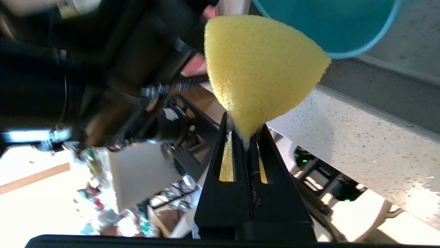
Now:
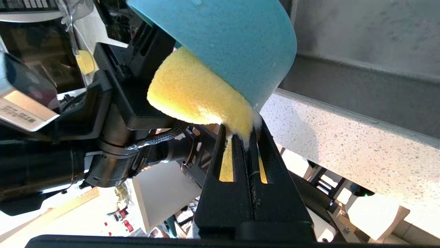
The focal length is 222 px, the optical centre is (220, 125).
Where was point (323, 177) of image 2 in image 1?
[308, 177]
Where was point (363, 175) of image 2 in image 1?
[382, 182]
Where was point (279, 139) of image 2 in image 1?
[289, 132]
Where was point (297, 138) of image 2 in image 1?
[311, 133]
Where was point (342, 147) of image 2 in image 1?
[363, 149]
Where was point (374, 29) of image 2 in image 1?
[408, 26]
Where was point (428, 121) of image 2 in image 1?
out of view
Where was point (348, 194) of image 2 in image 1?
[328, 197]
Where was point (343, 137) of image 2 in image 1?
[367, 138]
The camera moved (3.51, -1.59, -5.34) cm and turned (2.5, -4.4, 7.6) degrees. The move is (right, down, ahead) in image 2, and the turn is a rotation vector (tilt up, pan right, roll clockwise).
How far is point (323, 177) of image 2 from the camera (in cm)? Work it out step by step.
Same point in image 1: (308, 177)
Lens distortion: small
Without the rotation = (308, 177) rotated by (-2.5, 4.4, -7.6) degrees = (337, 175)
Parallax in x = 337 − 323 = 14 px
Pixels from centre = 337 − 220 = 117 px
Depth = (focal length × move right − pixels from centre × move ahead) / parallax = (222 × 3.51 − 117 × (-5.34)) / 14 = (779.22 − (-624.78)) / 14 = 1404 / 14 = 100.3 cm
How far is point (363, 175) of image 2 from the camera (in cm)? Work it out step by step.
Same point in image 1: (382, 182)
Lens distortion: small
Without the rotation = (382, 182) rotated by (-2.5, 4.4, -7.6) degrees = (419, 172)
Parallax in x = 419 − 363 = 56 px
Pixels from centre = 419 − 220 = 199 px
Depth = (focal length × move right − pixels from centre × move ahead) / parallax = (222 × 3.51 − 199 × (-5.34)) / 56 = (779.22 − (-1062.66)) / 56 = 1841.88 / 56 = 32.9 cm
